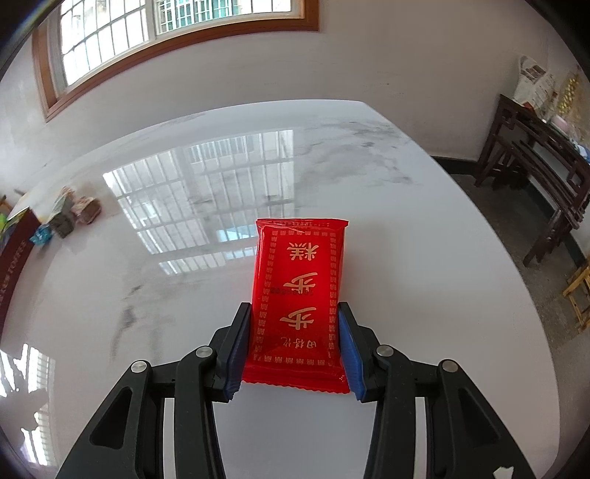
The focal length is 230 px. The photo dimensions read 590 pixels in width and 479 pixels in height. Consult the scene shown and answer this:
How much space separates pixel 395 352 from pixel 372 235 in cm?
11.2

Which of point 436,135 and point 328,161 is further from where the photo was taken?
point 436,135

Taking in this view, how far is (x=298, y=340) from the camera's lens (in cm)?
10.3

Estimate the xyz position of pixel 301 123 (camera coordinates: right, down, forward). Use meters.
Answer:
(0.012, -0.204, 0.325)

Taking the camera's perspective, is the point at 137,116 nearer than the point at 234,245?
No

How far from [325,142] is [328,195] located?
0.391 feet

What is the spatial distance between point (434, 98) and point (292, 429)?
154.9cm

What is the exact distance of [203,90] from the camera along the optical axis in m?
0.789

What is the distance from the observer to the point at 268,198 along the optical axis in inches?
7.90

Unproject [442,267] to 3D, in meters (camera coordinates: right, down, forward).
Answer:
(0.116, 0.013, 0.150)

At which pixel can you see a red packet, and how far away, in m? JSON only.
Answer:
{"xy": [301, 291], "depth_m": 0.117}

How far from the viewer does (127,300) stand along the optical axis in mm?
136

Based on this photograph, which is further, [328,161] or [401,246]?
[328,161]

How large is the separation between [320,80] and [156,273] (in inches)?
43.58

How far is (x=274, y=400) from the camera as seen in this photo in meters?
0.100

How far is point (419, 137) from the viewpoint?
45.30 inches

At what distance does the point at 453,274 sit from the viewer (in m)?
0.145

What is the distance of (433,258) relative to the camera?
0.511ft
